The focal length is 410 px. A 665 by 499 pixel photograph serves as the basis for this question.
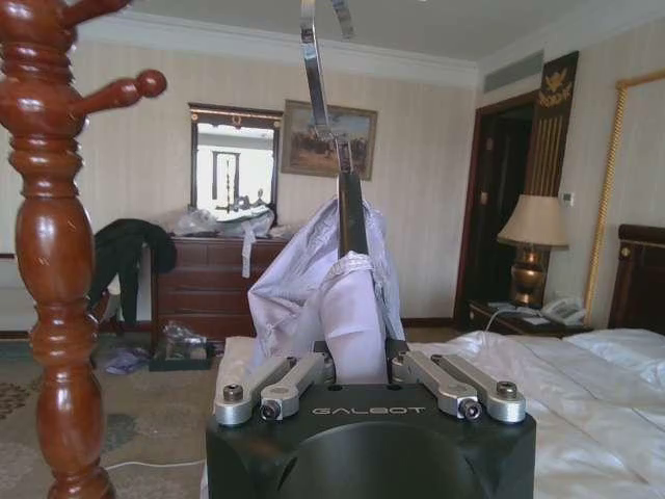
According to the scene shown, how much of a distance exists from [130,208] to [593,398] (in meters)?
3.351

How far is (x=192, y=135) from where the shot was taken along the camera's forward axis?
331.2cm

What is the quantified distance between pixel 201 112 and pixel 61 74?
3.067 meters

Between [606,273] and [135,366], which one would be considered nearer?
[606,273]

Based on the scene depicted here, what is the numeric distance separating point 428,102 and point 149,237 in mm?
2667

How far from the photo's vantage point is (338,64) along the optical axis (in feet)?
11.555

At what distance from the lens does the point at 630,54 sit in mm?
2312

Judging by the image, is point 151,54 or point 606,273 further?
point 151,54

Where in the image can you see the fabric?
(333, 301)

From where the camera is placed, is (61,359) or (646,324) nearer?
(61,359)

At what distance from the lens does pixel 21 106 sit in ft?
1.432

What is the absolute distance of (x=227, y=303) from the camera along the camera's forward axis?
10.348ft

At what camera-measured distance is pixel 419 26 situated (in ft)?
9.970

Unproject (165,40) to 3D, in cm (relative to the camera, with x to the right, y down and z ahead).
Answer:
(-133.1, -169.8, 320.7)

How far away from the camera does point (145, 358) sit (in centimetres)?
286.3

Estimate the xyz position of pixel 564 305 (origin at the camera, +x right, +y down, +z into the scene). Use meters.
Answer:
(1.393, 0.303, 2.463)

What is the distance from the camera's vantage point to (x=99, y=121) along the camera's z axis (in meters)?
3.197

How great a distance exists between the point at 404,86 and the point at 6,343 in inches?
150.81
